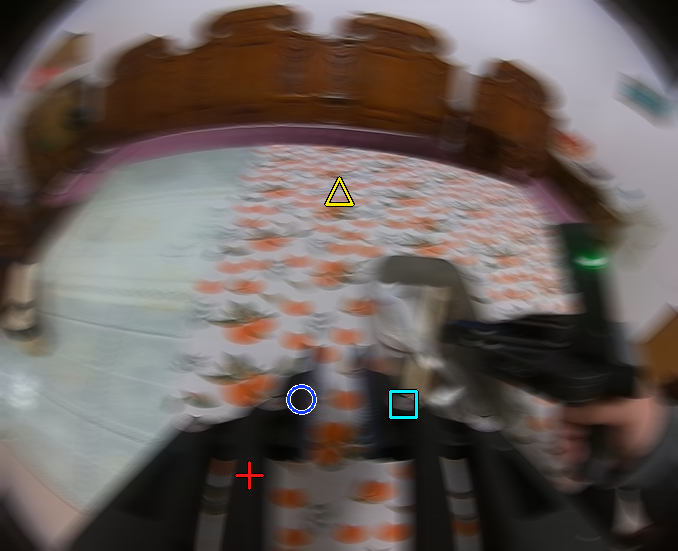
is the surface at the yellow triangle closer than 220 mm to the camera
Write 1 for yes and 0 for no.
0

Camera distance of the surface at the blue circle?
The camera is 85 mm from the surface at the blue circle.

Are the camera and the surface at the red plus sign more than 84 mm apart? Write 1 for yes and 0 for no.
0

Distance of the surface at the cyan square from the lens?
Approximately 78 mm.

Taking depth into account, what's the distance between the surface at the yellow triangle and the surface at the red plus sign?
Somewhere around 473 mm.

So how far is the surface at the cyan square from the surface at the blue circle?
It comes to 35 mm.

